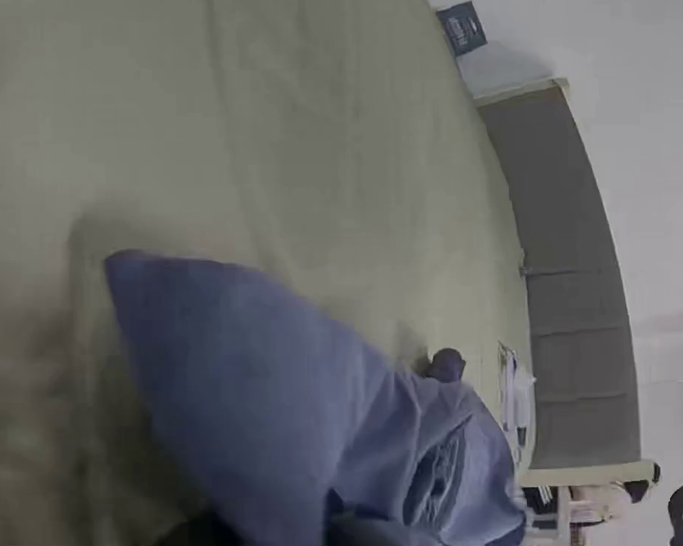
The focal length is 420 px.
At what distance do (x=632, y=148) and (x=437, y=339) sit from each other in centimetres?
181.6

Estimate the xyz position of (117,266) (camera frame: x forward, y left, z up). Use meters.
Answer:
(0.095, 0.055, 0.002)

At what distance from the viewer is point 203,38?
148mm

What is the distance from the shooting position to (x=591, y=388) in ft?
2.93

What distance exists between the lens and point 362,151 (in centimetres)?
27.9

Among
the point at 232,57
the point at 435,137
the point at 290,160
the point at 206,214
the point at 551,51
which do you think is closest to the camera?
the point at 206,214

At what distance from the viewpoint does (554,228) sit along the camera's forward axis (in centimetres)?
106.5

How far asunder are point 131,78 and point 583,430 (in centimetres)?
108.7

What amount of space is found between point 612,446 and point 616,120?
4.132 feet

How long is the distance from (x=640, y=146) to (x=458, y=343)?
177.2 centimetres

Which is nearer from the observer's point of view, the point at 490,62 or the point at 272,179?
the point at 272,179

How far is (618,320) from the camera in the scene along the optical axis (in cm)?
91.5

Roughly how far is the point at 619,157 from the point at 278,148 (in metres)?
2.01

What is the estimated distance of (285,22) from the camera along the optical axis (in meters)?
0.21

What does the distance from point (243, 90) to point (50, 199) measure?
105mm

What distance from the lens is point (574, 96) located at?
4.389 ft

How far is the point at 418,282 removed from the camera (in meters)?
0.34

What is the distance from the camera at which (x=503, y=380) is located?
28.30 inches

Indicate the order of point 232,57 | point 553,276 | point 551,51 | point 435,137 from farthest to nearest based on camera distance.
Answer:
point 551,51, point 553,276, point 435,137, point 232,57

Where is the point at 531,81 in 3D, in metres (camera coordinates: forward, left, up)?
(1.277, -0.658, 0.656)

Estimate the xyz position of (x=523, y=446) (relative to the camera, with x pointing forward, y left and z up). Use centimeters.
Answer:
(83.6, -41.4, -37.1)

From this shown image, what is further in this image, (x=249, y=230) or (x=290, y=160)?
(x=290, y=160)

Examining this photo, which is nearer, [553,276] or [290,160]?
[290,160]
